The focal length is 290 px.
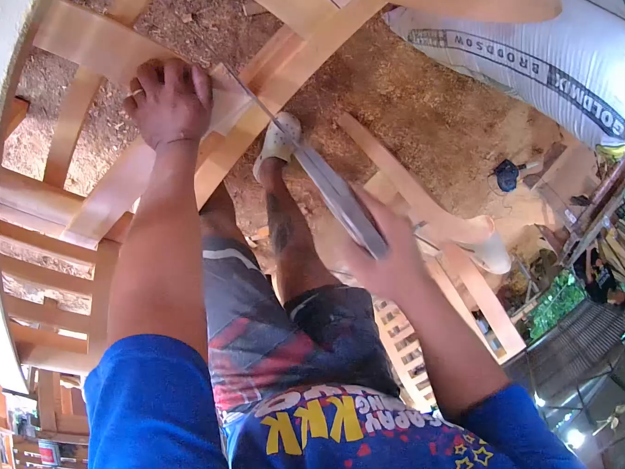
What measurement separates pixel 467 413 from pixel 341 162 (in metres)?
1.000

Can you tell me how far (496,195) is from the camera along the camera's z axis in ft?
6.081

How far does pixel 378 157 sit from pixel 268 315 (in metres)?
0.553

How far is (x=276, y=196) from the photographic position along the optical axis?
2.750 feet

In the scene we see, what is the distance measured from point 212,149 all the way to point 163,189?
7.69 inches

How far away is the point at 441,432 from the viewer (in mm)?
195

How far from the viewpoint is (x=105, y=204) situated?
40.2 centimetres

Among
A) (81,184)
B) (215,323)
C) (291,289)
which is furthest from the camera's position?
(81,184)

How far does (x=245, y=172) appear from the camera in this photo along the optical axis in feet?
3.220

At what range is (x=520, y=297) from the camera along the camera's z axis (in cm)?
450.0

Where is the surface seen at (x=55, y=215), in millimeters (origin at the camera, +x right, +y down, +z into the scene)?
(-453, -33, 350)

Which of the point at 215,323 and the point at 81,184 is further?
the point at 81,184

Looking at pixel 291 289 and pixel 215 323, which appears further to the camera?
pixel 291 289

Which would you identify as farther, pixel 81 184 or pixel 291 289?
pixel 81 184

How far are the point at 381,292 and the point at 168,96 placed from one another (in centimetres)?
35.1

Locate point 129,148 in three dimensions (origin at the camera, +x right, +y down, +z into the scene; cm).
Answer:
(-28.9, -13.6, 37.2)

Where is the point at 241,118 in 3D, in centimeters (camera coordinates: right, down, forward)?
(-11.0, -18.3, 41.4)

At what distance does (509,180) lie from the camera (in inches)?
60.12

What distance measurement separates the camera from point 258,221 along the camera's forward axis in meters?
1.171

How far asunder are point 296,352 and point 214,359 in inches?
5.33

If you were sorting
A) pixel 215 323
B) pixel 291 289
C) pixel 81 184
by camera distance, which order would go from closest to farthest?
pixel 215 323
pixel 291 289
pixel 81 184

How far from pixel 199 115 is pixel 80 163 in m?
0.659

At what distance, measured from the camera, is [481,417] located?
287 millimetres
